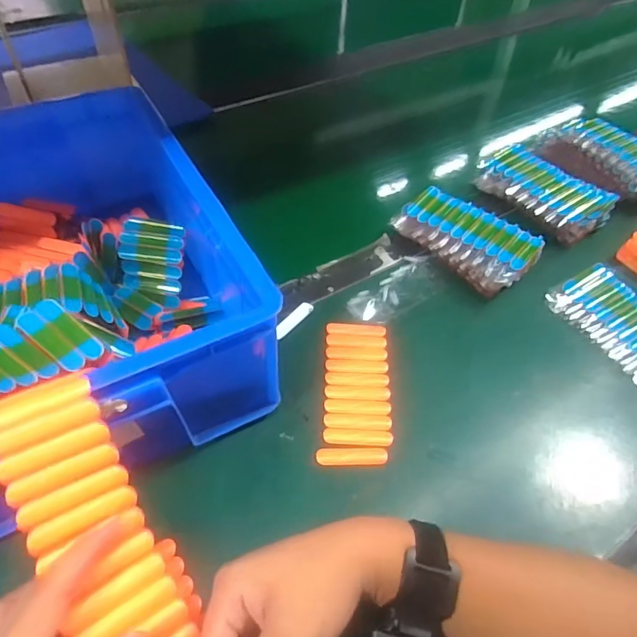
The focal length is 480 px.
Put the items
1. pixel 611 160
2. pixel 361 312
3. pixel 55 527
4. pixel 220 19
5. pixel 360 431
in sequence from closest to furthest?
pixel 55 527, pixel 360 431, pixel 361 312, pixel 611 160, pixel 220 19

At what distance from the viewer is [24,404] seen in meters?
0.292

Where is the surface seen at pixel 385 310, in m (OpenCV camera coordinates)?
(0.075, -0.009, 0.544)

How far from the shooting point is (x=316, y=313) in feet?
1.740

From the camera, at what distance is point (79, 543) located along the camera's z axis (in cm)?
29.4

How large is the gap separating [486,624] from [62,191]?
2.062 ft

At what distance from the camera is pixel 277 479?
427mm

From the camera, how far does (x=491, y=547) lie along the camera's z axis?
39.8 cm

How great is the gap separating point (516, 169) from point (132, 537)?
2.045 feet

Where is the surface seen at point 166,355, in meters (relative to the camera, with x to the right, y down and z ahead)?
(-0.102, 0.025, 0.326)

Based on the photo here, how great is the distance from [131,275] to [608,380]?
1.674ft

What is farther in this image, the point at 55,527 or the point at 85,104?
the point at 85,104

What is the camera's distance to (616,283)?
55.6 centimetres

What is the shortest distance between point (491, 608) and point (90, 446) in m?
0.320

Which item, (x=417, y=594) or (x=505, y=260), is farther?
(x=505, y=260)

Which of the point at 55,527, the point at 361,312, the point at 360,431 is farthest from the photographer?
the point at 361,312

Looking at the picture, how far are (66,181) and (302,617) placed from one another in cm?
54.7

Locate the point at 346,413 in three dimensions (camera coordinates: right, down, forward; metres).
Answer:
(0.027, 0.090, 0.461)

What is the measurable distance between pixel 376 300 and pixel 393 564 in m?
0.304

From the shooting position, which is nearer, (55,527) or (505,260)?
(55,527)

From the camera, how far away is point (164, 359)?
32.6 centimetres

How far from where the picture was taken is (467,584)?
39.1 centimetres

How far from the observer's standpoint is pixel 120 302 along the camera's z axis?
0.499m
